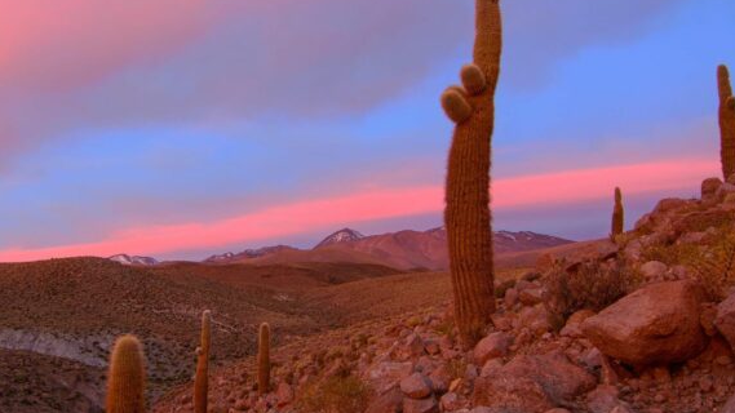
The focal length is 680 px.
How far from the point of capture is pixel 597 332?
5.84 metres

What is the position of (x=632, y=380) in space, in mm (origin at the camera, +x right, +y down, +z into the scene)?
(2039, 1368, 5721)

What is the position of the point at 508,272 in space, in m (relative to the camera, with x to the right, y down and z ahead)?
(8.83, 4.31, 45.86)

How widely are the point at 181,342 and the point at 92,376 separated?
8562mm

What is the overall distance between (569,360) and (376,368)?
11.5 feet

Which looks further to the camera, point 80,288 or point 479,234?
point 80,288

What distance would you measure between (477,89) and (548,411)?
20.9ft

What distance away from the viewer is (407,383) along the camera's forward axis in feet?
21.2

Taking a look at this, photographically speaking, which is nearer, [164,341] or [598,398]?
[598,398]

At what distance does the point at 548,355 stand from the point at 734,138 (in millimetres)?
15027

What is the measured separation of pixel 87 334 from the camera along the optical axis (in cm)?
3210

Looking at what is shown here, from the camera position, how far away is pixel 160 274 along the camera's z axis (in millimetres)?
56069

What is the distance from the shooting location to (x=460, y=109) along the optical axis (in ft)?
33.1

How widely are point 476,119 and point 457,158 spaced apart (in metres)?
0.64

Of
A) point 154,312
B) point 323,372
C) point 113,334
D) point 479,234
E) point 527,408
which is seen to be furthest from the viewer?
point 154,312

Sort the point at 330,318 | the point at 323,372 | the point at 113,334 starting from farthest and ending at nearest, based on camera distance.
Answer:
the point at 330,318
the point at 113,334
the point at 323,372

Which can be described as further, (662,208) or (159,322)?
(159,322)

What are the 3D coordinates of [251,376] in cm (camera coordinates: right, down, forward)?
(-315, 457, 1805)

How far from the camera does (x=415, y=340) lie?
10.1 metres

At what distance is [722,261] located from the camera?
6835 mm

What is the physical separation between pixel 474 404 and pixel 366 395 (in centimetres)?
271

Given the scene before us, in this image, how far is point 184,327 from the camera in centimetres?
3864

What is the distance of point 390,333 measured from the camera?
12.6 m
